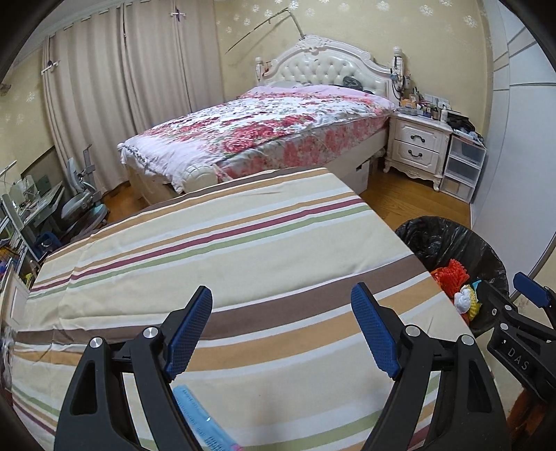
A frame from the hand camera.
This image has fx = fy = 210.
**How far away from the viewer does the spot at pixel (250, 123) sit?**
78.8 centimetres

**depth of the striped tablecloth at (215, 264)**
25.0 centimetres

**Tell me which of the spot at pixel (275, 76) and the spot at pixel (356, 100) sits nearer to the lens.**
The spot at pixel (356, 100)

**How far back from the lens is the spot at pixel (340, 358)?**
15.4 centimetres

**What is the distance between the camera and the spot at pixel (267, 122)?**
76.7 centimetres

